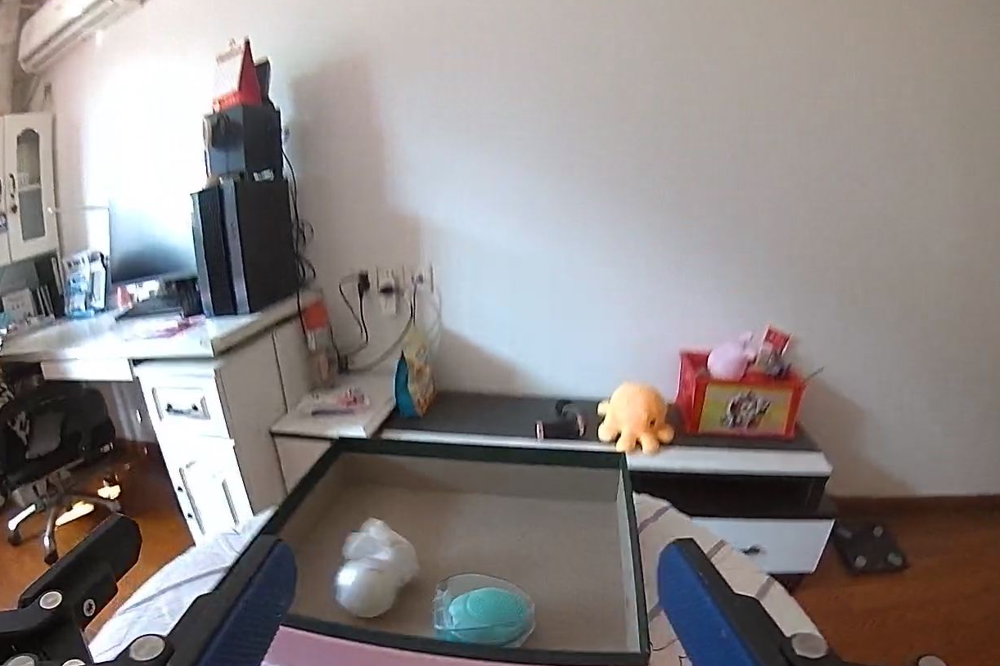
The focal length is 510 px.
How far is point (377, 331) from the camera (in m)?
1.502
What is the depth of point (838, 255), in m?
1.143
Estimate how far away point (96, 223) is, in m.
1.586
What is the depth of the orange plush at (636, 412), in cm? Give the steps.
Actual size ≈ 15.5 cm
Endpoints: (636, 383), (636, 447)
Size in the image = 447 − 383 = 64 px
Distance = focal length × actual size / size in the image = 510 × 15.5 / 64 = 123.5 cm
